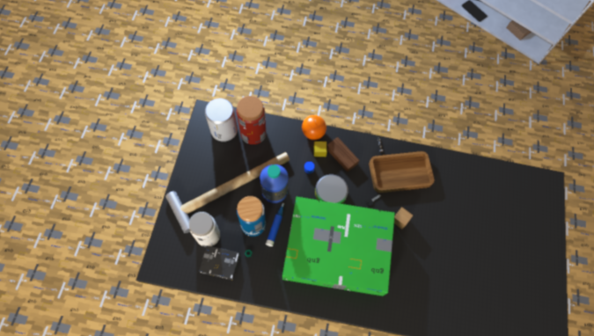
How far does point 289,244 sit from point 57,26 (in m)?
2.082

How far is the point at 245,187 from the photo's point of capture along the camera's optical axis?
1.215 m

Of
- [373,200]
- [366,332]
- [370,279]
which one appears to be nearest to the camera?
[370,279]

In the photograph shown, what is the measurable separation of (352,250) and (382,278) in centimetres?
9.6

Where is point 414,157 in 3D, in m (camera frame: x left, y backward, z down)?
(-0.327, -1.262, -0.031)

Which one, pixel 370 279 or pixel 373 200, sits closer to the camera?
pixel 370 279

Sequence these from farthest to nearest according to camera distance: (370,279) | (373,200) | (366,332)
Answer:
1. (366,332)
2. (373,200)
3. (370,279)

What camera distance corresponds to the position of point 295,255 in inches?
42.81

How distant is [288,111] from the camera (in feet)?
7.612

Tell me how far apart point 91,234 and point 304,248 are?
4.391ft

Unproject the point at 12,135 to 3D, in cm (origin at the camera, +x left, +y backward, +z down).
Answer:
(135.6, -222.2, -15.7)

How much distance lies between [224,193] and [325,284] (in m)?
0.348

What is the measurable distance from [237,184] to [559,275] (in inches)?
34.10

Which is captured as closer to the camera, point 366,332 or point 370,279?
point 370,279

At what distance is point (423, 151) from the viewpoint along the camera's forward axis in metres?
1.250

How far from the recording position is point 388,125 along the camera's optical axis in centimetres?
230.7

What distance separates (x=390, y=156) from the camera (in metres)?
1.242

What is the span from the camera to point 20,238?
2033 mm

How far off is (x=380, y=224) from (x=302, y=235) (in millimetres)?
197

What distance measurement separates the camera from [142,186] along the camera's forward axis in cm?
214.3

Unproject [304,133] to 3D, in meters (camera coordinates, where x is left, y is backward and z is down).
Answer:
(-0.020, -1.250, -0.095)

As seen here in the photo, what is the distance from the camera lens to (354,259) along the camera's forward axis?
1088 millimetres
